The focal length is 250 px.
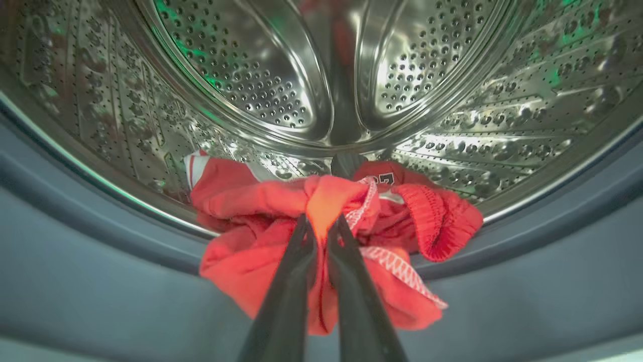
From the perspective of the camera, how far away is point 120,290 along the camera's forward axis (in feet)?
0.42

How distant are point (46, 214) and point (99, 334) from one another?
66 millimetres

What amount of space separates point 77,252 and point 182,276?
5.5 cm

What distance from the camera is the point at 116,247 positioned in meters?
0.14

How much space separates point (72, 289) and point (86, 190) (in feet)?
0.19

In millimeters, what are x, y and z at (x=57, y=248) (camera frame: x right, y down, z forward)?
(-129, 36, 115)

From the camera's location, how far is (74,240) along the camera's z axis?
0.12 m

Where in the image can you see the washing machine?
[251,75]

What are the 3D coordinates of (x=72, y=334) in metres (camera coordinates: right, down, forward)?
(-0.111, 0.071, 0.103)

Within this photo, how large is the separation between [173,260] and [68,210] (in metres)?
0.06

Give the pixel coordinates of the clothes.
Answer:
(240, 261)

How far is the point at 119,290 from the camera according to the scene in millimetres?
128

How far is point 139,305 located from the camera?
13.0 cm

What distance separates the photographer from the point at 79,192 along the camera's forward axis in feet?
0.46

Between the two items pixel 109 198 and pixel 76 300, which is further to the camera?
pixel 109 198

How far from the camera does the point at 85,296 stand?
115mm

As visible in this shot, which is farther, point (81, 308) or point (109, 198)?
point (109, 198)

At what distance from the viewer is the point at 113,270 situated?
0.433 ft
